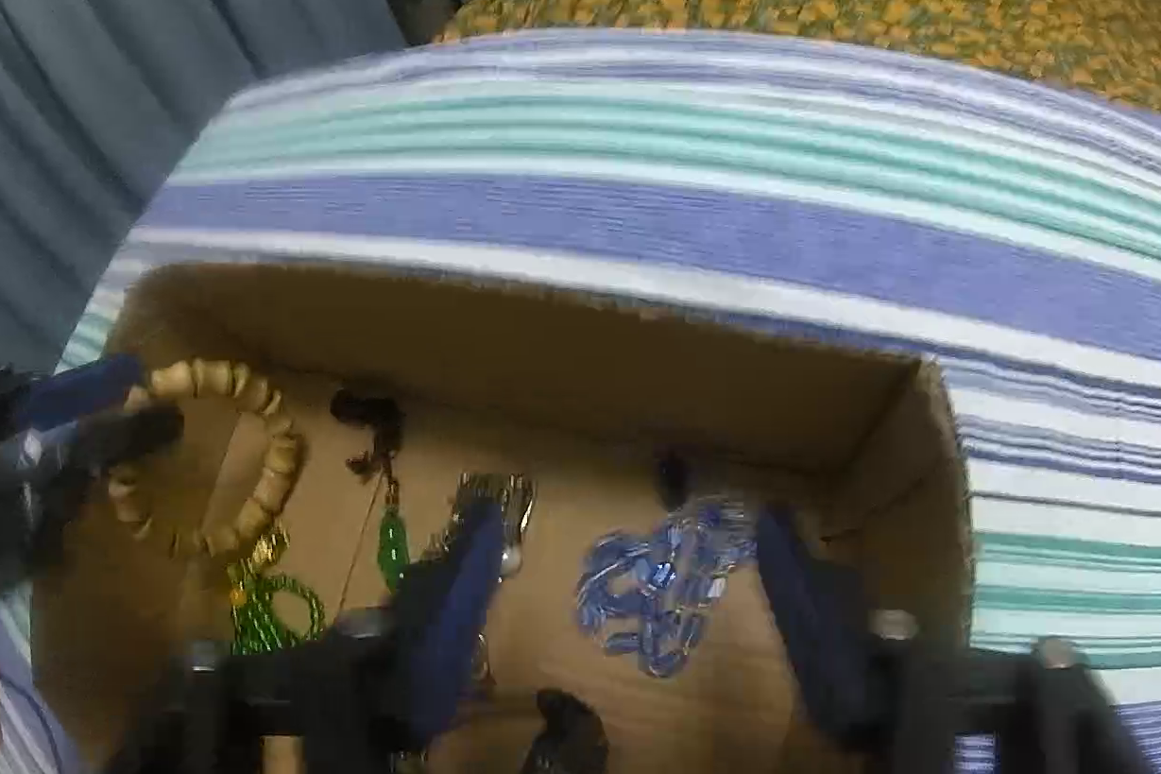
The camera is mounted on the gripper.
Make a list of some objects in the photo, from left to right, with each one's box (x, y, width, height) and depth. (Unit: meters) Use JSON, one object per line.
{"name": "green pendant", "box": [230, 570, 95, 84], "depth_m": 0.189}
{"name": "green pendant", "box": [377, 504, 33, 89], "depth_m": 0.203}
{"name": "blue bead necklace", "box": [575, 497, 181, 181], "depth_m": 0.181}

